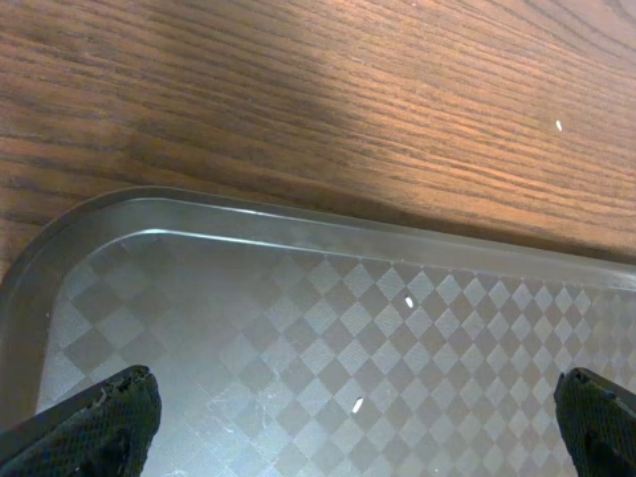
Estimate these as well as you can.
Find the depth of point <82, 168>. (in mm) 172 millimeters
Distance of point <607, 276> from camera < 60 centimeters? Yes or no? Yes
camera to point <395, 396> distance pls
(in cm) 20.7 centimeters
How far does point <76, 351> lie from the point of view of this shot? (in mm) 164 millimeters
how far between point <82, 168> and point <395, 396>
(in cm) 16.8 centimeters
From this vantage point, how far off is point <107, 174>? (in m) 0.175 meters
